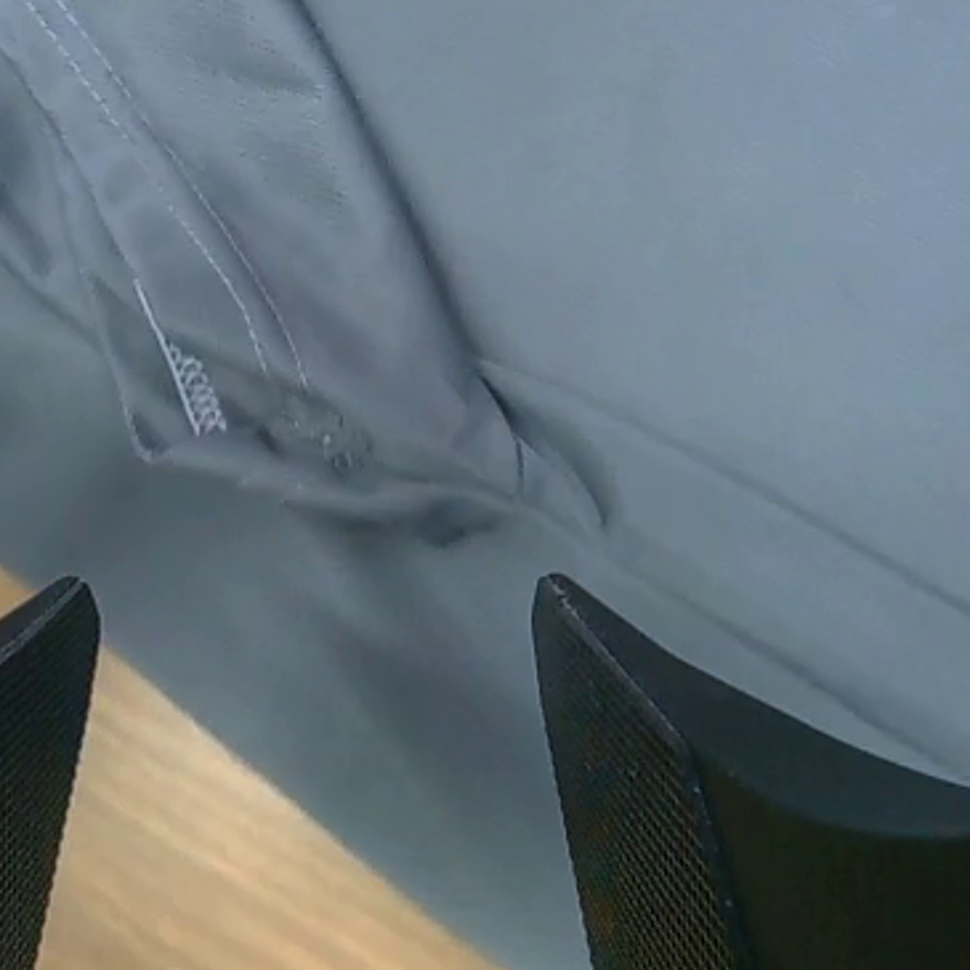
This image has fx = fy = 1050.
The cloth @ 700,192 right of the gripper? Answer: yes
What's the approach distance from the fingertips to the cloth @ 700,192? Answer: 3.3 in
